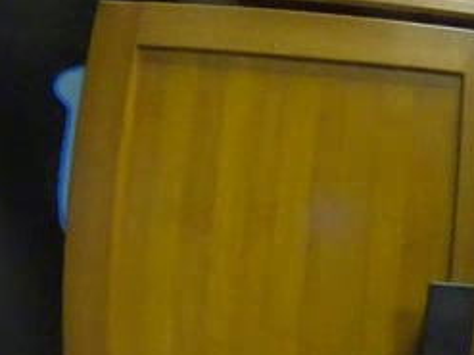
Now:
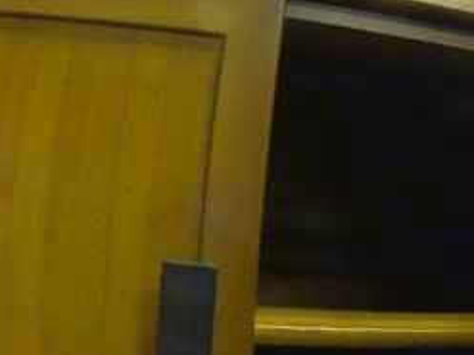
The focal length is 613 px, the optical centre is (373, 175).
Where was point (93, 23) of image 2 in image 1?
[341, 64]
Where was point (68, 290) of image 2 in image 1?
[328, 311]
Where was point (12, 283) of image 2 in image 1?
[272, 306]
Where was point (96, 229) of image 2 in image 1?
[356, 254]
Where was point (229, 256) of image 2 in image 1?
out of view
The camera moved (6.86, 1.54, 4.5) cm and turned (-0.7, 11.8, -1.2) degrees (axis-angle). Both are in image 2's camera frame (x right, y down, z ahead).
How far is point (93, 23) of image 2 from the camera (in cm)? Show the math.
Match in image 1: (341, 64)
Lens distortion: too large to triangulate
Depth ≈ 32.3 cm
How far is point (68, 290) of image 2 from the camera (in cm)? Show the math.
Match in image 1: (328, 311)
Lens distortion: too large to triangulate
Depth ≈ 31.5 cm
